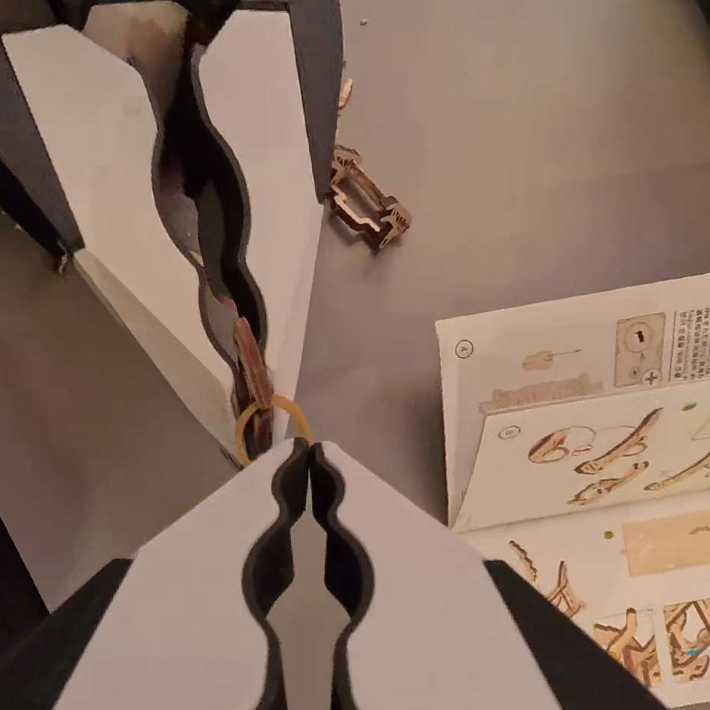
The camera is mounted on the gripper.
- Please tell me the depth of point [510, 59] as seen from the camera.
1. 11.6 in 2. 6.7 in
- 1
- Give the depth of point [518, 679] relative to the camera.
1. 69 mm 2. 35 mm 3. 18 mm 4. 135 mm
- 1
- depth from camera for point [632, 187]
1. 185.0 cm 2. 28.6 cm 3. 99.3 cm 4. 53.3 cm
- 2
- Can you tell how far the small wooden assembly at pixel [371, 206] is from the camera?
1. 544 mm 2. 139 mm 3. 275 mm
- 3
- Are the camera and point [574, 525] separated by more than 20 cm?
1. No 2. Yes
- 2
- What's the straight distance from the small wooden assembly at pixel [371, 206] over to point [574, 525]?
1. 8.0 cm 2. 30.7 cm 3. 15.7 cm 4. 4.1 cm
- 3
